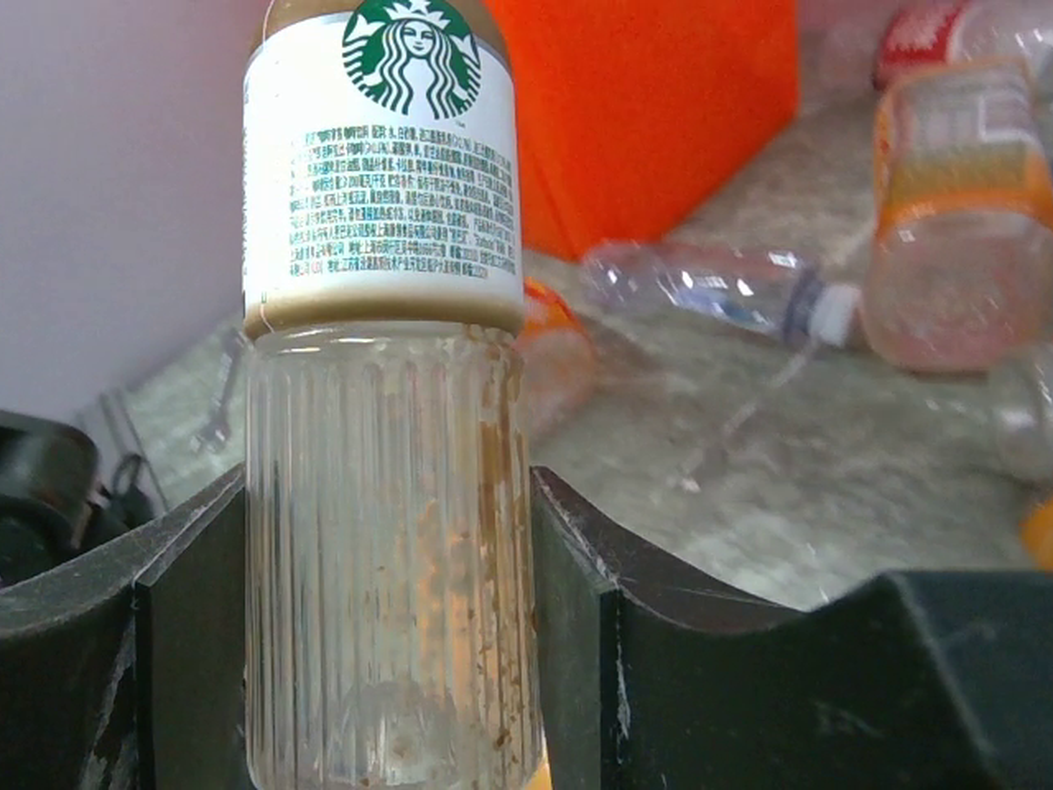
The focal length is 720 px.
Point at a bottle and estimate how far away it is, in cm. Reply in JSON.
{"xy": [390, 571], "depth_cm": 10.6}
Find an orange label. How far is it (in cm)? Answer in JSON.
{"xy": [958, 147], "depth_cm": 31.0}
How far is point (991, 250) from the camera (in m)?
0.294
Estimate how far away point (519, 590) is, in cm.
11.7
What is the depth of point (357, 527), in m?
0.107
